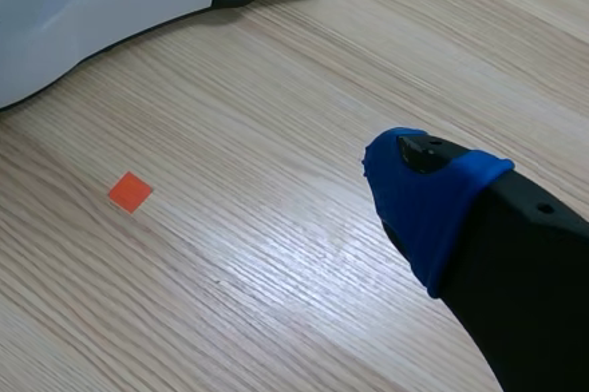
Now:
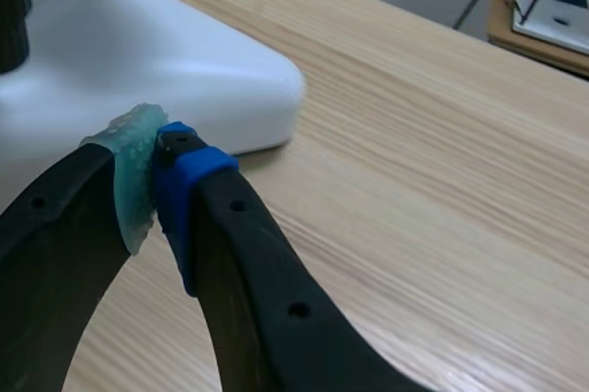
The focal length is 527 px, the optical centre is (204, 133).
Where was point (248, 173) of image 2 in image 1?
[301, 1]
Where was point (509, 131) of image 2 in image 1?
out of view
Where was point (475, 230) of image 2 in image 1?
[437, 41]
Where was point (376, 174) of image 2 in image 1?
[380, 6]
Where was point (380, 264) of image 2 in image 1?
[380, 54]
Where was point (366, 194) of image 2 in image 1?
[373, 17]
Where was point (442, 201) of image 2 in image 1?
[419, 23]
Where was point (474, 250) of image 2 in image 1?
[434, 51]
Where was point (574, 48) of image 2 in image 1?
out of view
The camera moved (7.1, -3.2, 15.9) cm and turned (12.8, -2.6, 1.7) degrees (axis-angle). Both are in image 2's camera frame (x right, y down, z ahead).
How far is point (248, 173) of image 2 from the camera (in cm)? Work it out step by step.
In image 1: (301, 1)
Lens distortion: small
With the camera's turn undone = (301, 1) rotated by (-12.8, 2.6, -1.7) degrees = (321, 118)
Shift in x = 321 - 248 = 73 px
Pixels from centre = 321 - 204 = 117 px
Depth = (focal length * move right - pixels from centre * move ahead) / shift = (527 * 7.1 - 117 * 15.9) / 73 = (3741.7 - 1860.3) / 73 = 1881.4 / 73 = 25.8 cm
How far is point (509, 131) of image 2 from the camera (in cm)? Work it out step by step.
In image 1: out of view, so can't triangulate
Estimated depth ~ 28.4 cm
